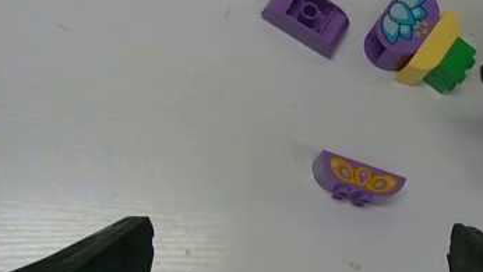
If a text caption were centered exactly between the purple lego at (296,7) and the green lego at (448,76), on which side of the caption would the purple lego at (296,7) be: left or right? -> left
Would a robot be mistaken if it reported that the green lego at (448,76) appears left of the purple lego at (296,7) in the camera image? -> yes
Scanning upward from the bottom edge of the image, which of the purple lego at (296,7) or the green lego at (448,76) do you hit first? -> the green lego
